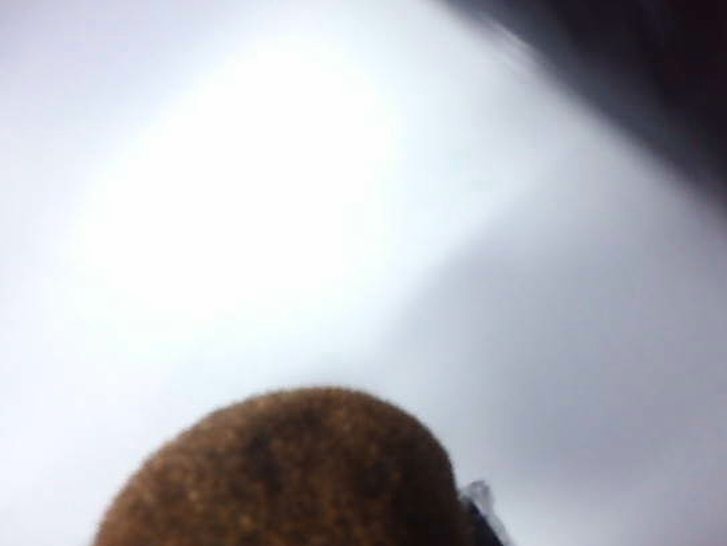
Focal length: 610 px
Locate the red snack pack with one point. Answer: Not in this picture
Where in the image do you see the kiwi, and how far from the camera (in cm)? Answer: (276, 481), 7 cm
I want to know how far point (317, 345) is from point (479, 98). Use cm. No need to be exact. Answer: 10 cm
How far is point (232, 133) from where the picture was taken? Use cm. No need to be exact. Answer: 23 cm
